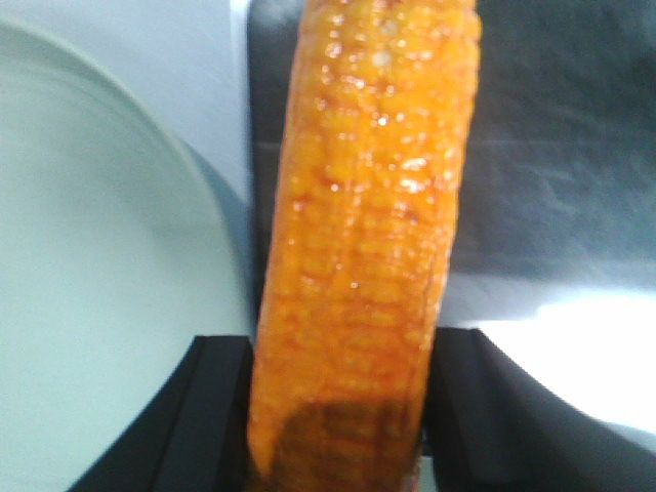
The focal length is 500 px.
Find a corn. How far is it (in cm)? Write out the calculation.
Location: (385, 72)
Edges: (274, 232), (449, 255)
Size in pixels = sqrt((449 - 274)**2 + (255 - 232)**2) = 177 px
True size ~ 3.4 cm
Depth = focal length * true size / size in pixels = 500 * 3.4 / 177 = 9.6 cm
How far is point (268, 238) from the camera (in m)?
0.154
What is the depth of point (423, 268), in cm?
9.3
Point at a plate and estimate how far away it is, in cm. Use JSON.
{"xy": [119, 265], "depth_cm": 19.3}
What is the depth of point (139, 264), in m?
0.192
